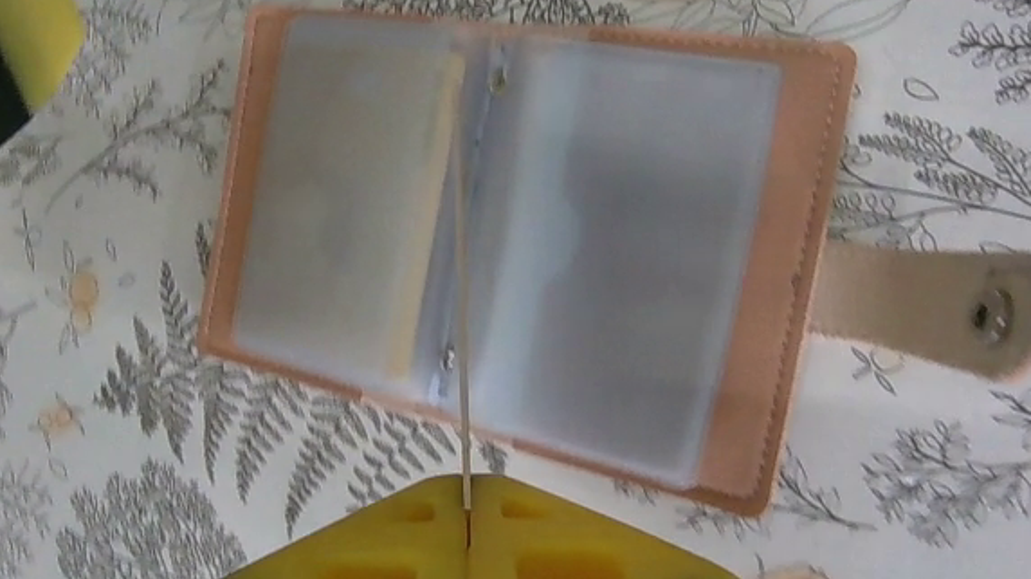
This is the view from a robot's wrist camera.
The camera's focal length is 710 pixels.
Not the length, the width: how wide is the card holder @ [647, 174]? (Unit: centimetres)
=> The card holder @ [647, 174]: about 10.4 centimetres.
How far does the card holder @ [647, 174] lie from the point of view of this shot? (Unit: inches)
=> 6.6 inches from the camera.
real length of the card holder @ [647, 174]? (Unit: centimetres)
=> Roughly 16.0 centimetres at its longest.
